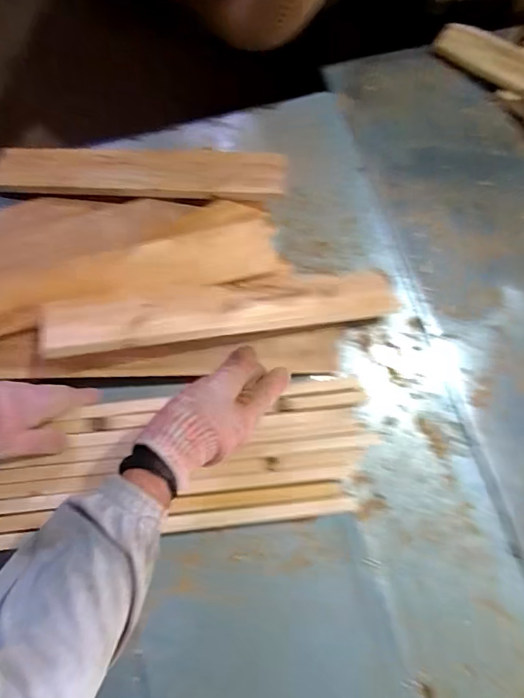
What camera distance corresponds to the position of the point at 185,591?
1.989ft

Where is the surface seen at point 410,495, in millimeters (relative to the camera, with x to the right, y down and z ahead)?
(205, 201, 655)

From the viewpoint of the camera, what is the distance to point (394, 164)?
762mm

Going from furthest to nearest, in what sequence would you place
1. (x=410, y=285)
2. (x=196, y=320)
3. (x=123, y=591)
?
(x=410, y=285) → (x=196, y=320) → (x=123, y=591)

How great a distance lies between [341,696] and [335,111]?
2.833 feet

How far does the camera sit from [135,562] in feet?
1.153

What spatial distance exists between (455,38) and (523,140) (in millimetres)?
222

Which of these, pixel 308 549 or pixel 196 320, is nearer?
pixel 196 320

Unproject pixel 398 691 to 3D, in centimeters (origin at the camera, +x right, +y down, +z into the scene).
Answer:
(16.9, 42.4, 60.5)

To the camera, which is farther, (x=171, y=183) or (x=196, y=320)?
(x=171, y=183)

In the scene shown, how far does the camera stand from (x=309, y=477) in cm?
57.0

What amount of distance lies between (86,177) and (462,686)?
86.1cm

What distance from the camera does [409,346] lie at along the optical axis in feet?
2.298

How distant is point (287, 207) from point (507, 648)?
0.677 meters

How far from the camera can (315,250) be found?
720mm

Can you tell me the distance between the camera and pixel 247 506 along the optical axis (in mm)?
557

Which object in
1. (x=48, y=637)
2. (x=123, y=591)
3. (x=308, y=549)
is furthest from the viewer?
(x=308, y=549)

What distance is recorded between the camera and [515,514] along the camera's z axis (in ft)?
2.134

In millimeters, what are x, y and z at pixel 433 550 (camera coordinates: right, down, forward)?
(230, 269, 643)

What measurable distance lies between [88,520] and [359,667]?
0.448 m

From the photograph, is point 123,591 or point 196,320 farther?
point 196,320

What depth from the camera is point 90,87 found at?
1498mm

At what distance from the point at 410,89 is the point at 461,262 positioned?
1.112ft
